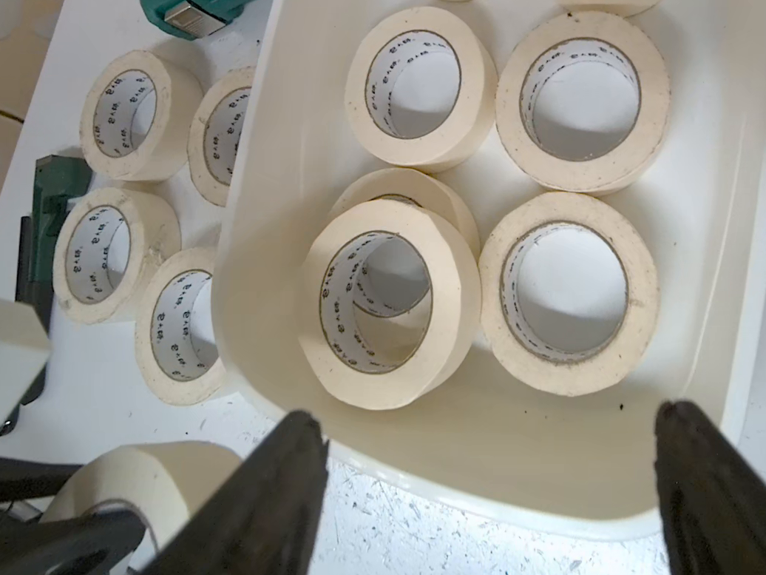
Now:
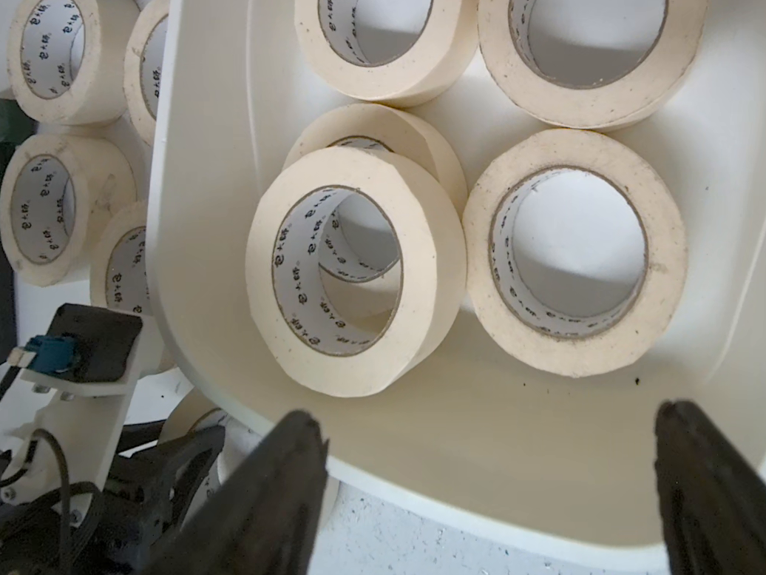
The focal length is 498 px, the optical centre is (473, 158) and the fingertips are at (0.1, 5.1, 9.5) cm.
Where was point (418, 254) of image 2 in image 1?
[446, 285]
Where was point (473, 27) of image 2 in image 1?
[491, 111]
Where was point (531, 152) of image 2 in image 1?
[536, 209]
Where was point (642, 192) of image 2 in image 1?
[623, 242]
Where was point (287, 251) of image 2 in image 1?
[332, 286]
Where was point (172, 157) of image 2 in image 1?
[241, 205]
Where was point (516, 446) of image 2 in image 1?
[520, 454]
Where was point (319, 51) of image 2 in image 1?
[364, 125]
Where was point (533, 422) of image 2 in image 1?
[534, 437]
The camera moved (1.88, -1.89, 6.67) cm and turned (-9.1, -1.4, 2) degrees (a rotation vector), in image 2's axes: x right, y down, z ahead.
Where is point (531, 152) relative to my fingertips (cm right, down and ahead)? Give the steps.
Match in image 1: (536, 209)
Lens distortion: small, but non-square pixels can throw off triangulation
Estimated depth ≈ 25.7 cm
Right of the camera = (x − centre x) × depth / focal length = (531 − 473) × 25.7 / 498 = 3.0 cm
Down from the camera = (y − centre y) × depth / focal length = (152 − 158) × 25.7 / 498 = -0.3 cm
Offset = (right, down, depth) − fingertips = (3.0, -0.3, 25.7) − (0.1, 5.1, 9.5) = (2.9, -5.4, 16.2) cm
Would the fingertips close on that exact spot? no
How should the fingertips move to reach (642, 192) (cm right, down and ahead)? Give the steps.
Match in image 1: (623, 242)
Lens distortion: small, but non-square pixels can throw off triangulation
Estimated depth ≈ 23.5 cm
Right of the camera = (x − centre x) × depth / focal length = (642 − 473) × 23.5 / 498 = 8.0 cm
Down from the camera = (y − centre y) × depth / focal length = (192 − 158) × 23.5 / 498 = 1.6 cm
Offset = (right, down, depth) − fingertips = (8.0, 1.6, 23.5) − (0.1, 5.1, 9.5) = (7.9, -3.5, 14.0) cm
Would the fingertips close on that exact spot? no
